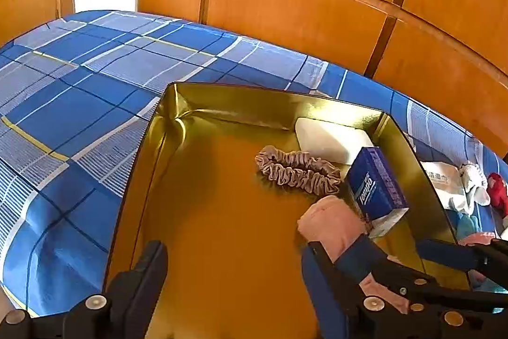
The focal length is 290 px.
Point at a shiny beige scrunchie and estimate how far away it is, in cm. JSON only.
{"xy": [294, 169], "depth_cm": 27.7}
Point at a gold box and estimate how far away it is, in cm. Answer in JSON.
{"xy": [234, 309], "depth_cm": 19.7}
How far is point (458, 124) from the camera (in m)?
0.45
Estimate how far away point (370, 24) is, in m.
0.44
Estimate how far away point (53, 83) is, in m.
0.36
